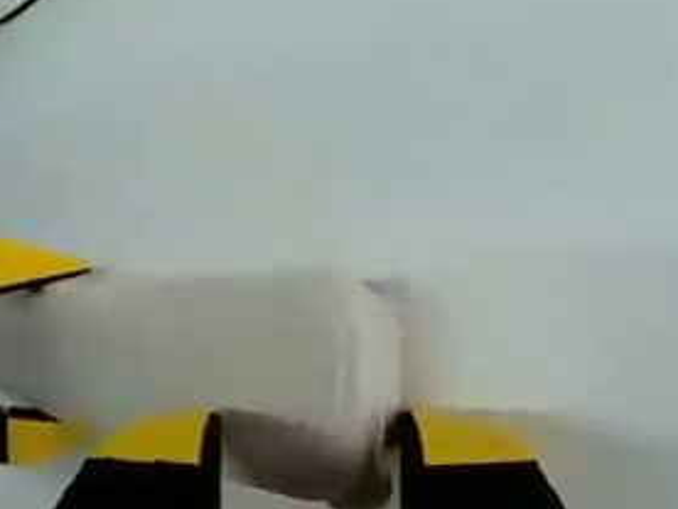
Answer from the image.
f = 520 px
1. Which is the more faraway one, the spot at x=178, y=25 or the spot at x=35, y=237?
The spot at x=35, y=237
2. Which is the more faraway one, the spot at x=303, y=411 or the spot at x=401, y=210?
The spot at x=401, y=210
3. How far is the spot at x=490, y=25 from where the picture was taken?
5.3 in
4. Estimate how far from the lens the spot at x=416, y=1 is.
5.9 in
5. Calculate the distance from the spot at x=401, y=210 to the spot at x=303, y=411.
2.4 in
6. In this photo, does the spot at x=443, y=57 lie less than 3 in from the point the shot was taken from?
Nope
